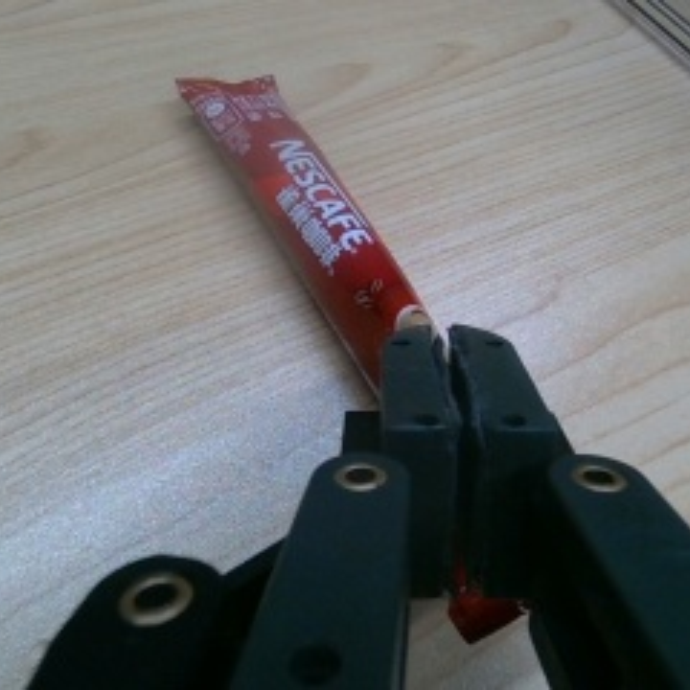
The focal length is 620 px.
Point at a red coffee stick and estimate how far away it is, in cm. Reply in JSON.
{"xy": [360, 288], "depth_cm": 11.0}
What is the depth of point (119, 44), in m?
0.175
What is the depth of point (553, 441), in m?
0.077
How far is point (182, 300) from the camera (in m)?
0.132
